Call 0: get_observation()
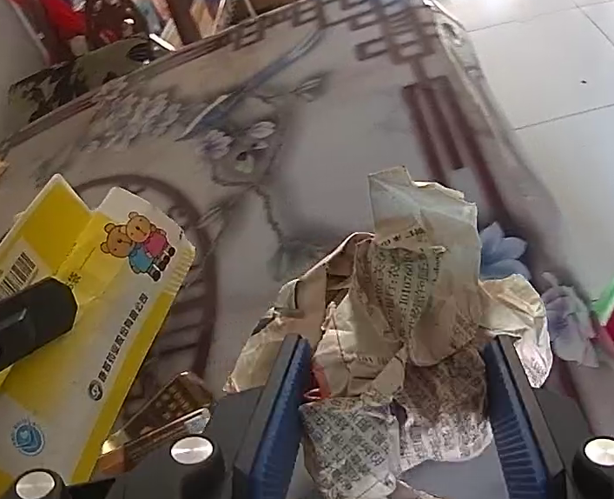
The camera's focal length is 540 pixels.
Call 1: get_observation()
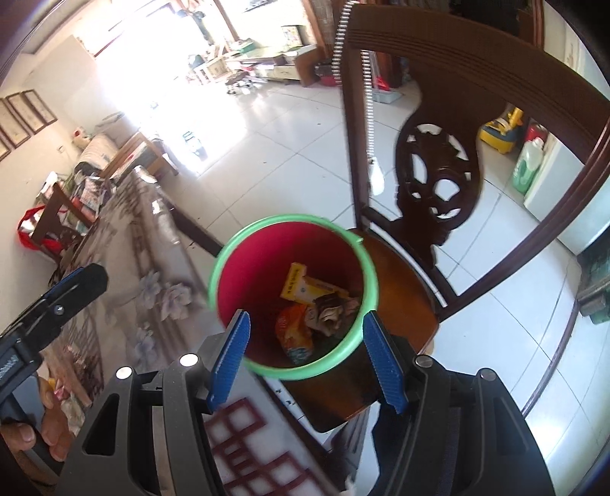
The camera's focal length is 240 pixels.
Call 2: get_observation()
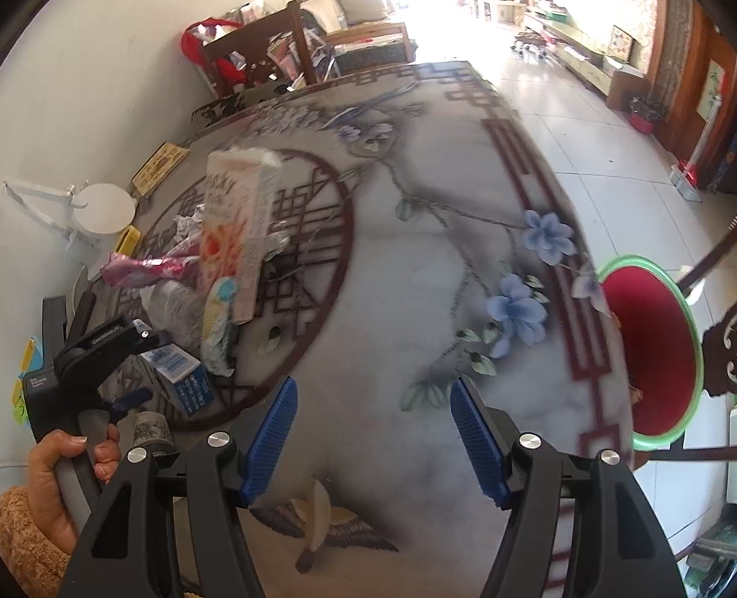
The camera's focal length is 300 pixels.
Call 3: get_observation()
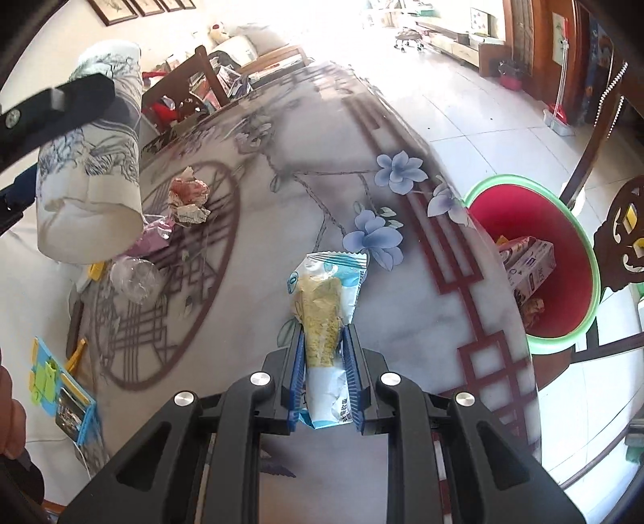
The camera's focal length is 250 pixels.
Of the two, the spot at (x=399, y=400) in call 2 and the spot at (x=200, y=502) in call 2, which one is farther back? spot at (x=399, y=400) in call 2
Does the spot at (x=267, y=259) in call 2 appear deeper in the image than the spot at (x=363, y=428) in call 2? yes
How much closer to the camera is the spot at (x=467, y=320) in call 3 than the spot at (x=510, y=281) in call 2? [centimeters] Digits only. 7.6
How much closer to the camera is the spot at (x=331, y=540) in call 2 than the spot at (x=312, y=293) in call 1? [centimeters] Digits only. 28.1
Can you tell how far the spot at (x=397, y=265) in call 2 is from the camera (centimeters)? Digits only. 27.3
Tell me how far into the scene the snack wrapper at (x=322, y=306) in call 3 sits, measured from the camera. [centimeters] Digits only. 11.9
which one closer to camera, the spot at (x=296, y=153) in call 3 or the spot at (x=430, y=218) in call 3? spot at (x=430, y=218) in call 3
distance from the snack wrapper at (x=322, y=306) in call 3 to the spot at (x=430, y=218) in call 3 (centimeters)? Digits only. 14.8
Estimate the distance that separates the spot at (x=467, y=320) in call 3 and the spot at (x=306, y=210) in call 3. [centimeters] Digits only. 19.0
